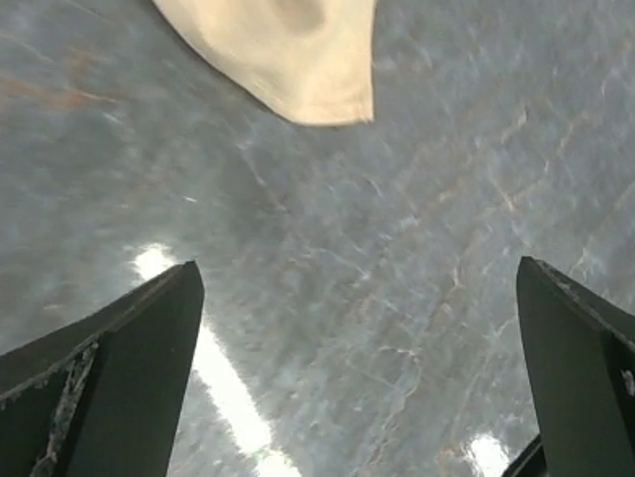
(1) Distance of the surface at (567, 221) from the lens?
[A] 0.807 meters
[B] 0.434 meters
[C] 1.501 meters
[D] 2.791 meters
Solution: B
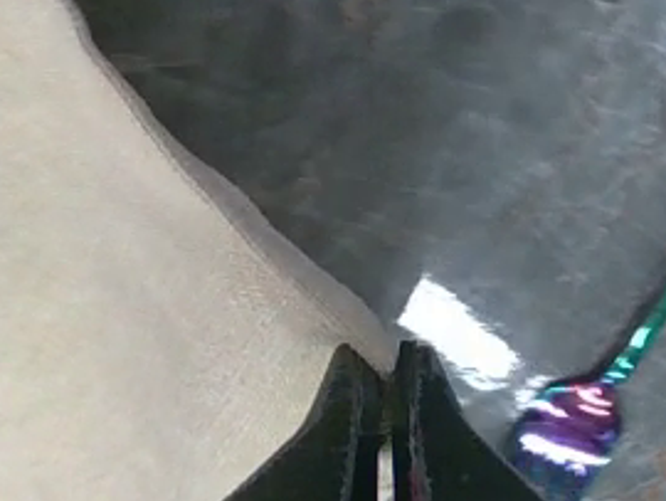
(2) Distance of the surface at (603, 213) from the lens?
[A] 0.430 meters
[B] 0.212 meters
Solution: B
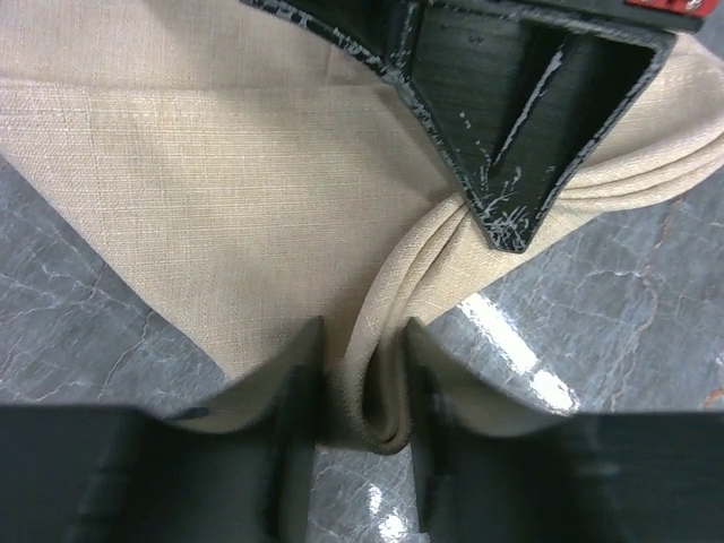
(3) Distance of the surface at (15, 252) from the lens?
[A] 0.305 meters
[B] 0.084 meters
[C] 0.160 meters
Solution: C
